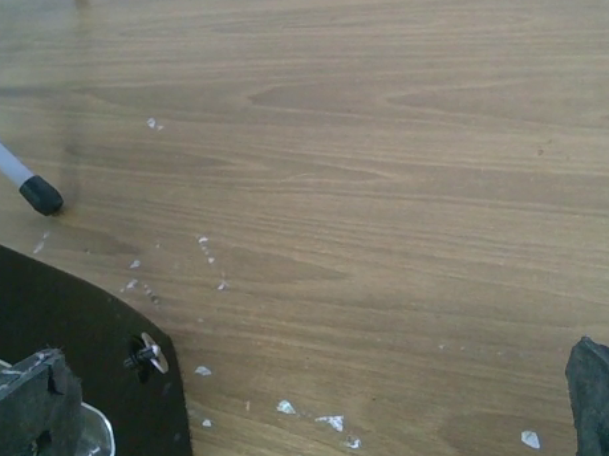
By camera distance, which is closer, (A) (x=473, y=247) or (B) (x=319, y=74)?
(A) (x=473, y=247)

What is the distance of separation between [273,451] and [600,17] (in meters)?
0.349

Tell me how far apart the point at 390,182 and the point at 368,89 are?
9.3cm

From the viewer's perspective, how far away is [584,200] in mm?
264

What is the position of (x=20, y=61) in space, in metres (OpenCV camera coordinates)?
(-0.303, -0.178, 0.552)

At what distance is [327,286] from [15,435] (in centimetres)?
20.5

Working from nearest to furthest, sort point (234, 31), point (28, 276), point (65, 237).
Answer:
point (28, 276) → point (65, 237) → point (234, 31)

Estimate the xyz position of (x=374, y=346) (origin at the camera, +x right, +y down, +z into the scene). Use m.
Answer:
(0.034, 0.056, 0.249)

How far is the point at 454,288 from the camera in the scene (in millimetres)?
256

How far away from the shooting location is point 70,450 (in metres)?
0.095

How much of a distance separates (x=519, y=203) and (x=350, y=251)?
3.71 inches

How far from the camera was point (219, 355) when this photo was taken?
27.0 centimetres

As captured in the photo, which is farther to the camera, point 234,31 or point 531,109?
point 234,31

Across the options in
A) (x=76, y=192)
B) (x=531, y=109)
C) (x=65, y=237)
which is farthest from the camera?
(x=76, y=192)

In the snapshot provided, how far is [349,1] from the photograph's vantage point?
0.447 m

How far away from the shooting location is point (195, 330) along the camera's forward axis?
283 millimetres

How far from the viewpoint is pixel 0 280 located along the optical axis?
0.615ft

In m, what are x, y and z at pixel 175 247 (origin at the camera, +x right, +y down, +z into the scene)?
(-0.079, 0.012, 0.324)

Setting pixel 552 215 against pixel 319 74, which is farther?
pixel 319 74

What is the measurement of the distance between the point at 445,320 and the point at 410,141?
125 millimetres

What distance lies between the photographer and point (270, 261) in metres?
0.297

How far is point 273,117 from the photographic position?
37.6 cm

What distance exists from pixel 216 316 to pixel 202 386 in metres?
0.038
